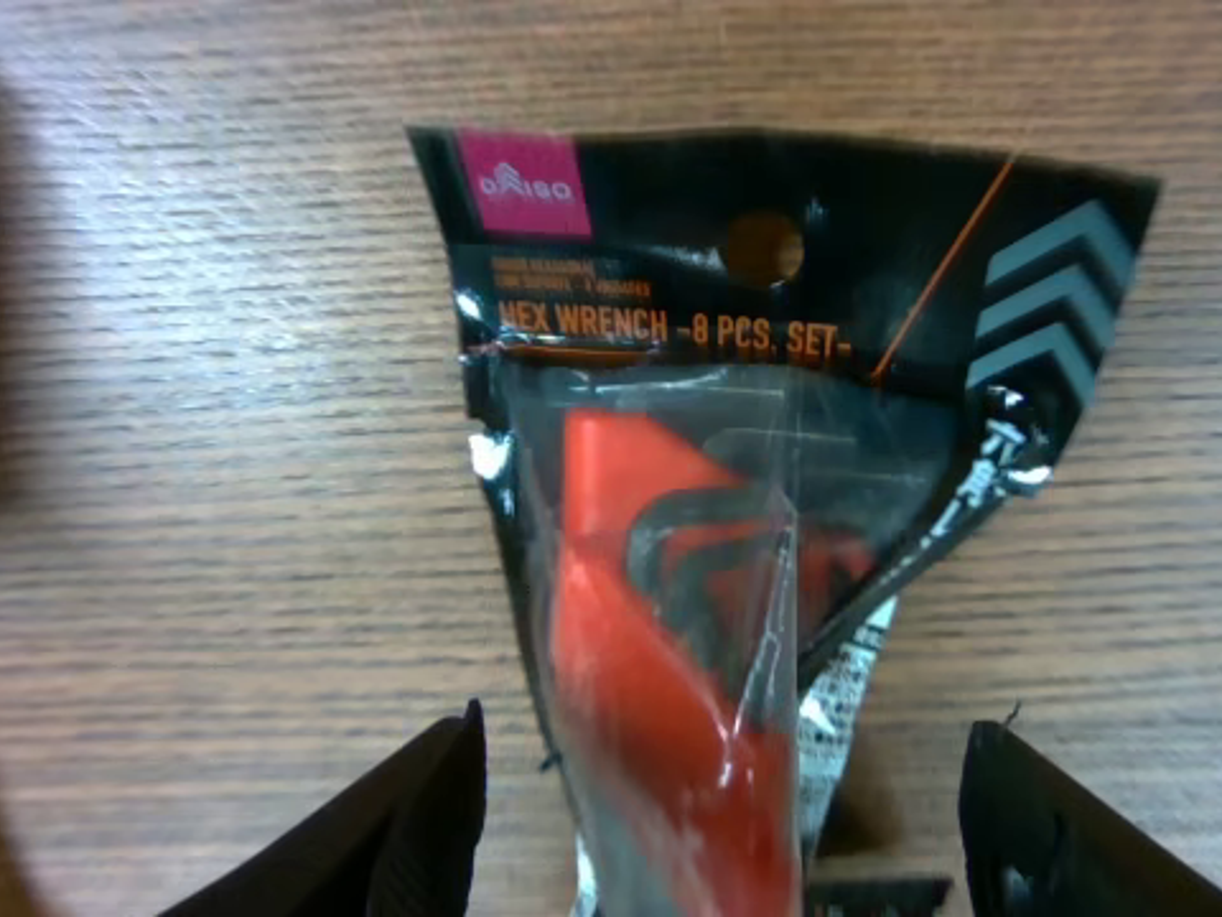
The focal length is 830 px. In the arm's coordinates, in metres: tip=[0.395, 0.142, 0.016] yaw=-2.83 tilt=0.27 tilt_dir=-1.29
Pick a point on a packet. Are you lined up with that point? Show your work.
Packet: at (787, 317)
Going straight down, the gripper lands at: (718, 753)
Offset right in the image ≈ 0.008 m
Offset up in the image ≈ 0.050 m
Image right, in the arm's axes = (cos(yaw), sin(yaw)) = (cos(-2.83), sin(-2.83)) = (-0.952, -0.307)
Image up, in the arm's axes = (-sin(yaw), cos(yaw)) = (0.307, -0.952)
Move = offset right * image right + offset up * image up = 0.008 * (-0.952, -0.307) + 0.050 * (0.307, -0.952) = (0.008, -0.050) m
Goal = tip + move = (0.395, 0.142) + (0.008, -0.050) = (0.403, 0.092) m
Length of the move = sqrt(0.008^2 + (-0.050)^2) = 0.051 m
Lined up (within 0.02 m)? 0.051 >= 0.02, so no
